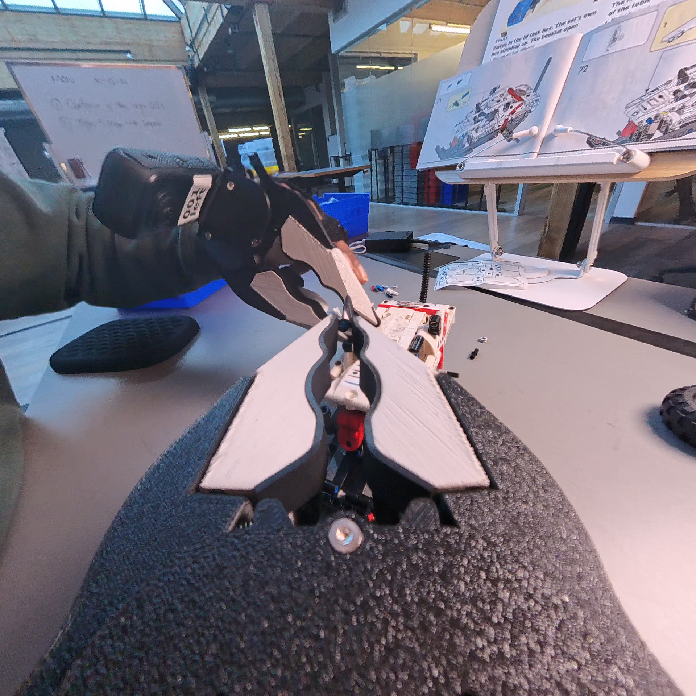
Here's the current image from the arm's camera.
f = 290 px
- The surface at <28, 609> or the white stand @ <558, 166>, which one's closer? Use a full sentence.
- Of the white stand @ <558, 166> and the surface at <28, 609>, the one in front from the camera's view is the surface at <28, 609>.
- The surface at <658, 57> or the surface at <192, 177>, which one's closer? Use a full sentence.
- Of the surface at <192, 177> and the surface at <658, 57>, the one in front from the camera's view is the surface at <192, 177>.
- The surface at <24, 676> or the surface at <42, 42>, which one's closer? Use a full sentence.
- Of the surface at <42, 42> and the surface at <24, 676>, the one in front from the camera's view is the surface at <24, 676>.
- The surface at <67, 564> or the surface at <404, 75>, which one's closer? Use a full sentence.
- Of the surface at <404, 75> and the surface at <67, 564>, the one in front from the camera's view is the surface at <67, 564>.
